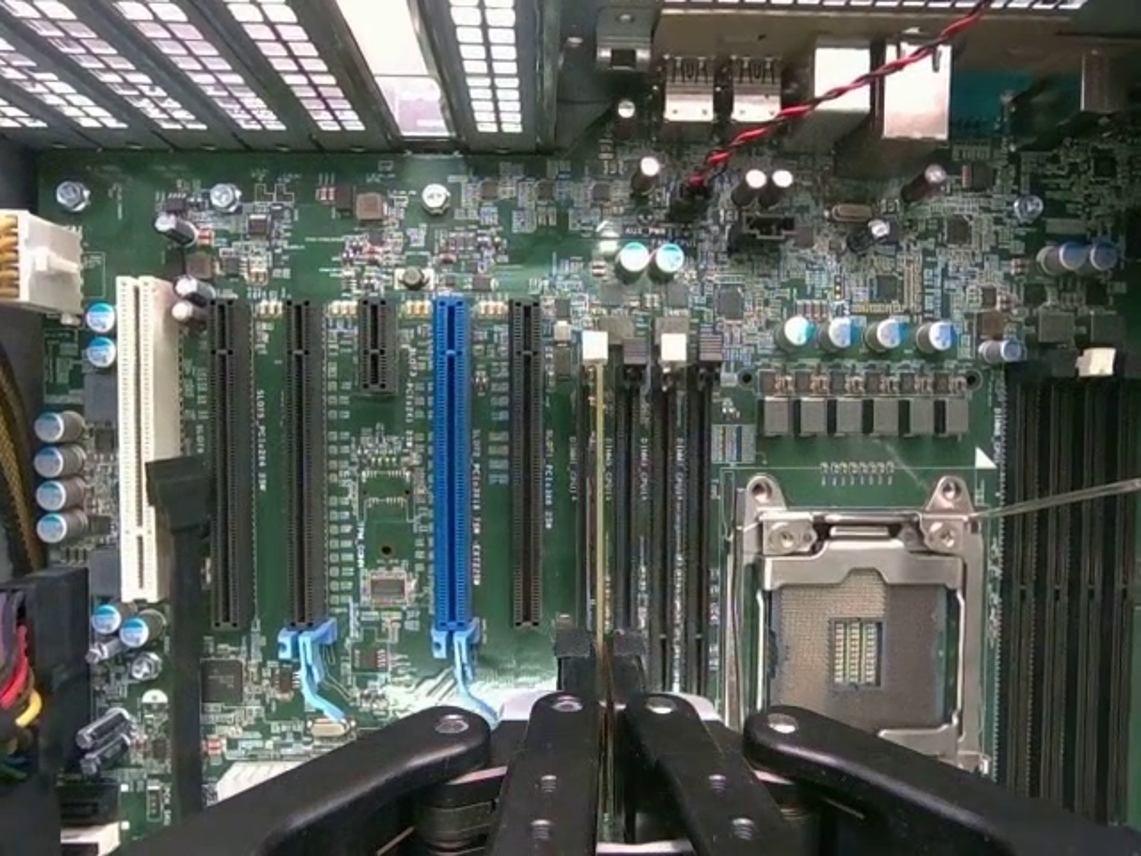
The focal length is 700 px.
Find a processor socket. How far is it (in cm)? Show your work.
Position in the image: (869, 596)
Edges: (755, 620), (980, 622)
Span in pixels = √((980 − 755)² + (622 − 620)²) = 225 px
Physical span ≈ 6.8 cm
Distance from the camera = focal length × physical span ÷ span in pixels = 700 × 6.8 ÷ 225 = 21.2 cm
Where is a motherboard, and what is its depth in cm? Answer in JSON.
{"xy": [501, 402], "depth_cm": 20.0}
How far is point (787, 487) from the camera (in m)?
0.20
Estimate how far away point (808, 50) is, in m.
0.18
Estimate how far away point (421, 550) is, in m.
0.20
